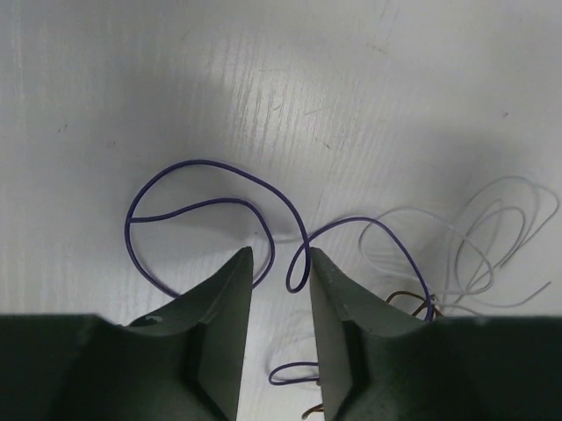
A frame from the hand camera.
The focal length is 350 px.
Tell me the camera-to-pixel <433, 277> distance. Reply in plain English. 19.5 cm or so.
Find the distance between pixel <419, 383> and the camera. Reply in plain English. Close to 3.4 cm.
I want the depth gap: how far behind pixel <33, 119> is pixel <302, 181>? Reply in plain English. Roughly 3.6 cm.
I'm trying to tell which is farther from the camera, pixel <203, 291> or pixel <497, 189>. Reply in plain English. Pixel <497, 189> is farther.
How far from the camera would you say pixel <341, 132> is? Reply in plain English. It's about 14.6 cm away.
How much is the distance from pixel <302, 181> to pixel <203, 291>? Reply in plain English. 7.3 cm or so.
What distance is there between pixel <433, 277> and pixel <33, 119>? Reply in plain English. Looks like 20.1 cm.
